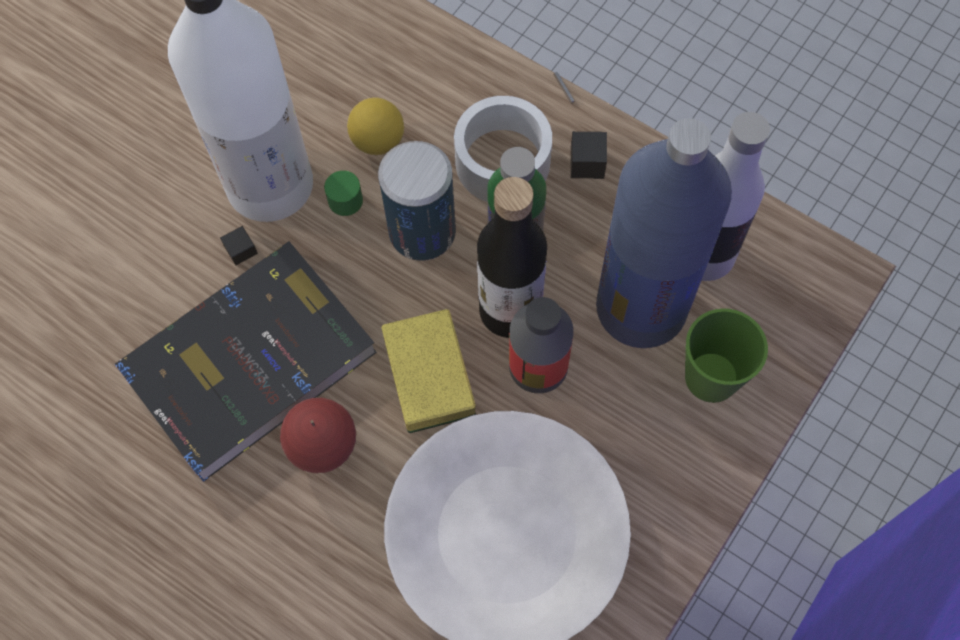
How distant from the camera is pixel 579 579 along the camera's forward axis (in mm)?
1056

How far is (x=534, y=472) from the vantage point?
1.098 metres

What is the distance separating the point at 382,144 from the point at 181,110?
0.225m

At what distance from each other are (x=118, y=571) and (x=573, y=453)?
41.6 cm

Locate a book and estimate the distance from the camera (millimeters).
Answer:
(245, 359), 1119 millimeters

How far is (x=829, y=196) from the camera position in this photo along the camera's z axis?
2.253 metres

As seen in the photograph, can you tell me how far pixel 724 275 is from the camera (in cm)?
117.3

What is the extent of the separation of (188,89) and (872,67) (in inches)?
67.50

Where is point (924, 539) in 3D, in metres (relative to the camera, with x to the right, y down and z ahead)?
(0.513, 0.253, 1.404)

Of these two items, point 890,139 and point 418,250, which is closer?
point 418,250

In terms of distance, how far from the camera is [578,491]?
3.563 ft

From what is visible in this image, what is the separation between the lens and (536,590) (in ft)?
3.470

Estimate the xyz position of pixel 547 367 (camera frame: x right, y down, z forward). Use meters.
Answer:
(0.059, 0.042, 1.067)

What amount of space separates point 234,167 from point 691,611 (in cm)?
119.9

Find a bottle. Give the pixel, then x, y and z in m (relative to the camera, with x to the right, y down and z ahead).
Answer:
(540, 346), at (0.052, 0.023, 1.040)

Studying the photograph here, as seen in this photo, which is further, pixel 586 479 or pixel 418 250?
pixel 418 250

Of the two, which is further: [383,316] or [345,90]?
[345,90]

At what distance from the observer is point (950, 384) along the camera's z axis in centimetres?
211.1

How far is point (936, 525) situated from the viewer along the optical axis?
1.386m
